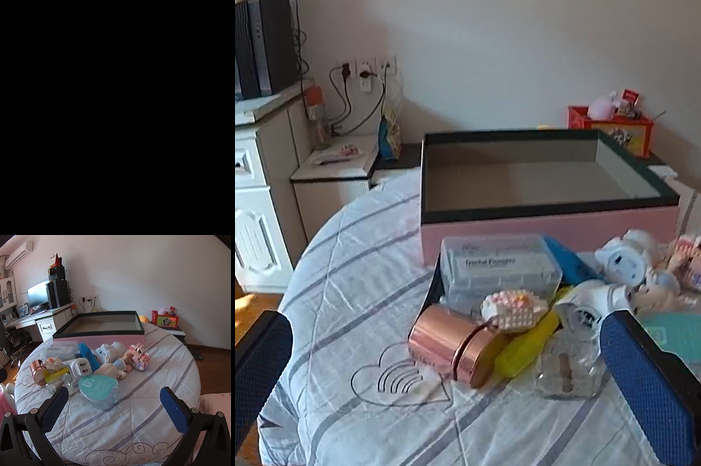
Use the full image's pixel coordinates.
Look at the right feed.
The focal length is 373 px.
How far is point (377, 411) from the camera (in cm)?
21.9
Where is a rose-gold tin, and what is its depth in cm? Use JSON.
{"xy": [451, 345], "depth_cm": 22.8}
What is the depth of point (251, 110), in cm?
102.0
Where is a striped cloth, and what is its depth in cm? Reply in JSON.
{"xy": [482, 460], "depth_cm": 18.3}
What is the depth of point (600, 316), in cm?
24.2
